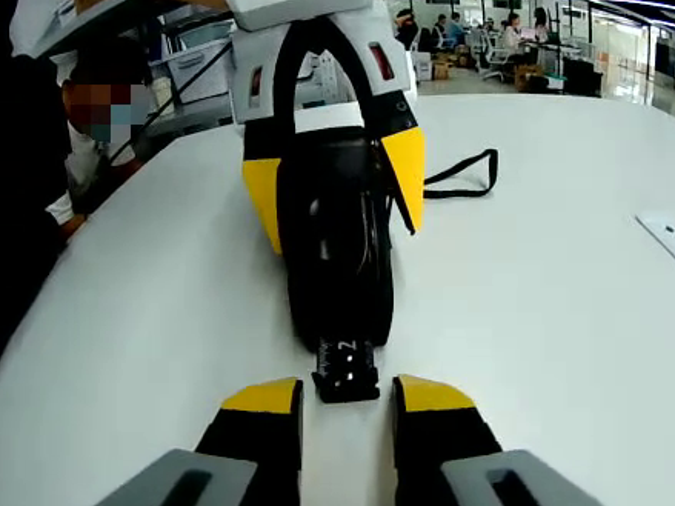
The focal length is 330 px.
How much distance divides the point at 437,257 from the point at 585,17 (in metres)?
6.621

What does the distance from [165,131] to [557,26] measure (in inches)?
214.35

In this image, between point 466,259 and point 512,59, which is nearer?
point 466,259

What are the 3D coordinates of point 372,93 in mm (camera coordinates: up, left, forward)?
(78, -17, 145)

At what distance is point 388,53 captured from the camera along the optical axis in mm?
143

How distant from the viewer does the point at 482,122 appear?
381 mm

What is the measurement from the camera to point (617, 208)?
0.193 meters

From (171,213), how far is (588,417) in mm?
348

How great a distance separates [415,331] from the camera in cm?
14.9

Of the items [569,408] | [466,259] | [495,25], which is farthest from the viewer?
[495,25]

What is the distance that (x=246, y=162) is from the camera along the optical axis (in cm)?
15.2

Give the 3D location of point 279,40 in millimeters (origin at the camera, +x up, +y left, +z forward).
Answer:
(114, 33, 147)

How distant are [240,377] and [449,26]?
6.248 metres

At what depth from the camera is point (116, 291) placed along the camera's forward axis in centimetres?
20.2

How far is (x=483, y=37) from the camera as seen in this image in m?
3.932

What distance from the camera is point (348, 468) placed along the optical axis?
0.103 metres

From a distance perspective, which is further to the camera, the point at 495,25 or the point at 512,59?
the point at 495,25

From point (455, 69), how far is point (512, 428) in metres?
5.778

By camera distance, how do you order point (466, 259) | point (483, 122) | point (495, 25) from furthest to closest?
point (495, 25)
point (483, 122)
point (466, 259)

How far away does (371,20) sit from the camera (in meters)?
0.141

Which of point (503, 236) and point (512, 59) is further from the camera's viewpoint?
point (512, 59)

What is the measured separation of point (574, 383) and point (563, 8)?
6.522 meters

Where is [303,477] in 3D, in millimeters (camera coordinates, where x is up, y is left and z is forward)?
(-85, 13, 101)
